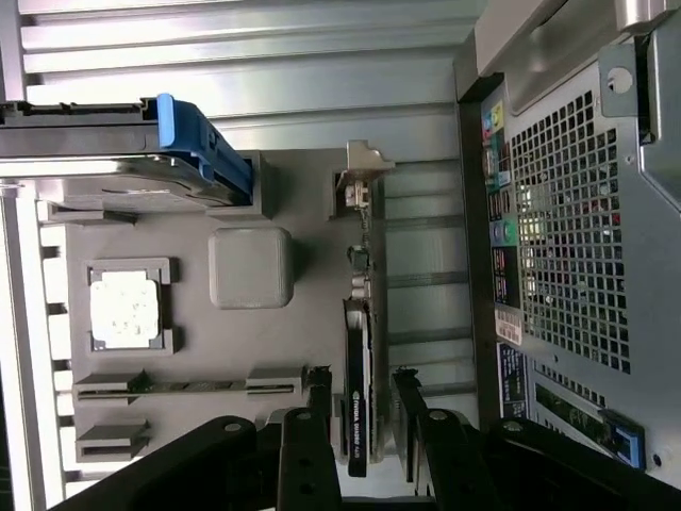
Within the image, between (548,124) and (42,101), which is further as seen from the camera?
(42,101)

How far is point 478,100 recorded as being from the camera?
0.898ft

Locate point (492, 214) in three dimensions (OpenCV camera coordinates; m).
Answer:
(0.099, -0.030, 0.272)

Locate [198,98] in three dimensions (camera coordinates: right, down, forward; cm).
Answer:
(-9.9, -11.3, 29.1)

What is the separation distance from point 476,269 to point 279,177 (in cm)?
14.7

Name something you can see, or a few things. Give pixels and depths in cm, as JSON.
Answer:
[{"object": "gpu", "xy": [358, 425], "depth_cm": 21.5}, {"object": "open computer case", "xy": [576, 212], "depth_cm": 18.2}, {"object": "grey tray", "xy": [427, 256], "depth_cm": 29.4}]

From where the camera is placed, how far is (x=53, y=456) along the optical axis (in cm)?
29.5

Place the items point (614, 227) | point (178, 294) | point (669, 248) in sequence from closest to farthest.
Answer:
point (669, 248) → point (614, 227) → point (178, 294)

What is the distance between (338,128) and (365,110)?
2.2cm

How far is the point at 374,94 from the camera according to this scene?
0.954 feet

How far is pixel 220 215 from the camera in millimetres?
253

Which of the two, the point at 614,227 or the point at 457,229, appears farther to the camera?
the point at 457,229

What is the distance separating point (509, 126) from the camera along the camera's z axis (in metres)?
0.239

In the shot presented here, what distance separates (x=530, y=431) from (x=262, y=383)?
20.2 centimetres

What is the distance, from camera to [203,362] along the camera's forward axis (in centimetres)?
28.8

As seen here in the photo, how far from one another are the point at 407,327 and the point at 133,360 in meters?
0.190

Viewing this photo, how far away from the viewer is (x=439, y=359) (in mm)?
295

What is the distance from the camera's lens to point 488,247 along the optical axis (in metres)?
0.279
